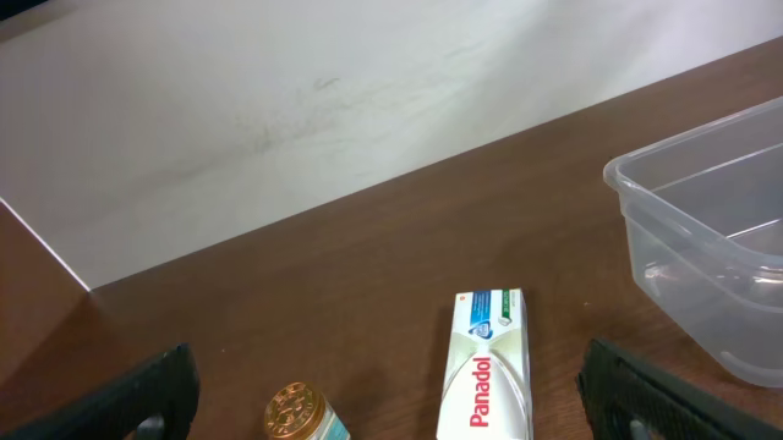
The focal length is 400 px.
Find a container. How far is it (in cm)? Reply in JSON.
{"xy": [300, 417], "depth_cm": 22.9}
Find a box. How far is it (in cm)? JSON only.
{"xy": [485, 402], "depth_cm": 23.3}
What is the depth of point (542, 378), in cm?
26.4
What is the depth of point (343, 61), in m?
0.550
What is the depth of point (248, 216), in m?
0.638
